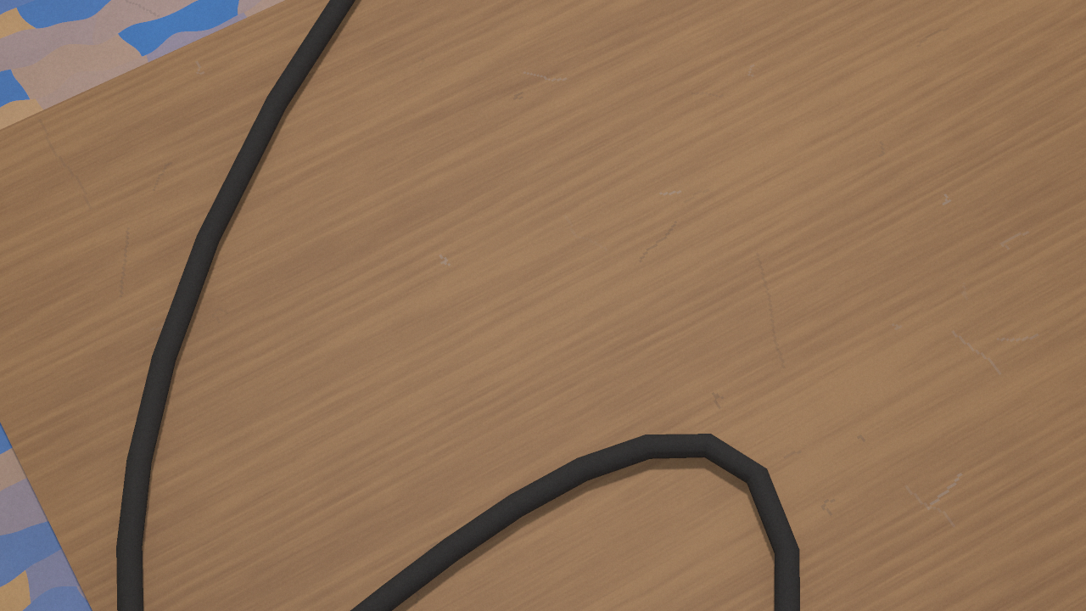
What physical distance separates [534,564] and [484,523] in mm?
13

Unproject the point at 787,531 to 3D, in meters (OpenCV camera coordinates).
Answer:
(0.048, 0.044, 0.372)

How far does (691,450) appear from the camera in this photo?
38.0 centimetres

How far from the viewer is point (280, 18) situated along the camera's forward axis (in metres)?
0.434

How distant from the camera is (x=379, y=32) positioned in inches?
17.02

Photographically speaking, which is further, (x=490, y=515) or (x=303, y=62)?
(x=303, y=62)

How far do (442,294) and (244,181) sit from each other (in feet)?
0.165

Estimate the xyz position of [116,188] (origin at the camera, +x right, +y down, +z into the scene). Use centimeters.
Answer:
(-9.3, -2.5, 41.3)

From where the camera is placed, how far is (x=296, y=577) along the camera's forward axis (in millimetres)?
372

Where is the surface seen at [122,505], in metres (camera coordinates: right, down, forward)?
(-0.083, 0.039, 0.375)

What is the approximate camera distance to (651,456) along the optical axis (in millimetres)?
381

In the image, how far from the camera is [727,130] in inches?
16.55

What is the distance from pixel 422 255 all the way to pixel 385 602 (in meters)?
0.079

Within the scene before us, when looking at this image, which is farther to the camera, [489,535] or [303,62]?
[303,62]

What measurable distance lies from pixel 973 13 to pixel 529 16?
102 mm

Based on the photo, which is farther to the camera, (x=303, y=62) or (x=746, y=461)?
(x=303, y=62)

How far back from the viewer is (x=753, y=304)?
0.400 m

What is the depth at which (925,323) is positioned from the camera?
0.398 meters

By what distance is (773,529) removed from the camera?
37.2 centimetres
